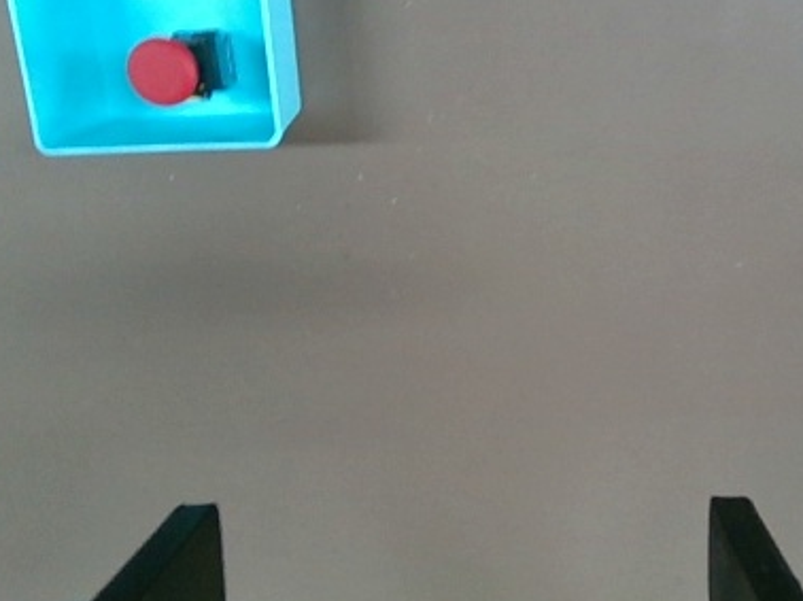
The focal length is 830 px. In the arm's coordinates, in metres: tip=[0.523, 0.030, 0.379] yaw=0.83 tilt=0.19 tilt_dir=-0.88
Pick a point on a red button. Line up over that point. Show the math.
Red button: at (164, 71)
Where the gripper would land: (521, 140)
Gap right in the image ≈ -0.192 m
Gap up in the image ≈ 0.057 m
Image right, in the arm's axes = (cos(yaw), sin(yaw)) = (cos(0.83), sin(0.83)) = (0.675, 0.738)
Image up, in the arm's axes = (-sin(yaw), cos(yaw)) = (-0.738, 0.675)
Move = gap right * image right + gap up * image up = -0.192 * (0.675, 0.738) + 0.057 * (-0.738, 0.675) = (-0.172, -0.103) m
New position = tip + move = (0.523, 0.030) + (-0.172, -0.103) = (0.351, -0.073) m
Distance to move = sqrt((-0.172)^2 + (-0.103)^2) = 0.200 m
Lined up to begin with (within 0.02 m)? 0.200 >= 0.02, so no
